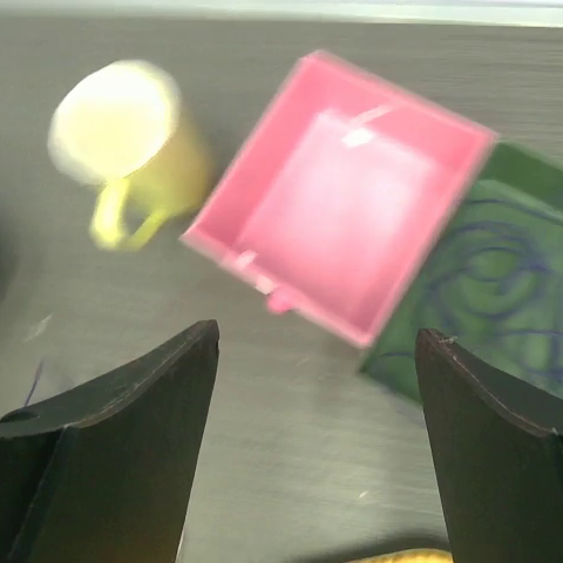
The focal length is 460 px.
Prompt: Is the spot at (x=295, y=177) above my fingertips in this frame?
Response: Yes.

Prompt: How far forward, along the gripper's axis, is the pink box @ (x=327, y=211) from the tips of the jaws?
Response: 8.2 inches or so.

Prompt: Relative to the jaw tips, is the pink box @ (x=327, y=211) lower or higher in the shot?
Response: The pink box @ (x=327, y=211) is higher in the shot.

